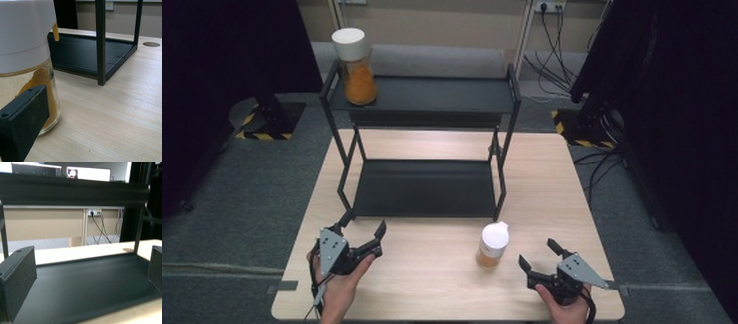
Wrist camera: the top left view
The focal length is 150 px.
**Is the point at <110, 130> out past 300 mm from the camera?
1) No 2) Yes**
1) No

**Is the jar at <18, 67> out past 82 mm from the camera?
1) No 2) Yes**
2) Yes

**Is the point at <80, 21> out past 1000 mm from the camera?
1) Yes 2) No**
1) Yes

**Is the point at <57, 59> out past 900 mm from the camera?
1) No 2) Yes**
1) No

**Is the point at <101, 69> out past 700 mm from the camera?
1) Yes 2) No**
2) No

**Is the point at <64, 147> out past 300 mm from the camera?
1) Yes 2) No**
2) No

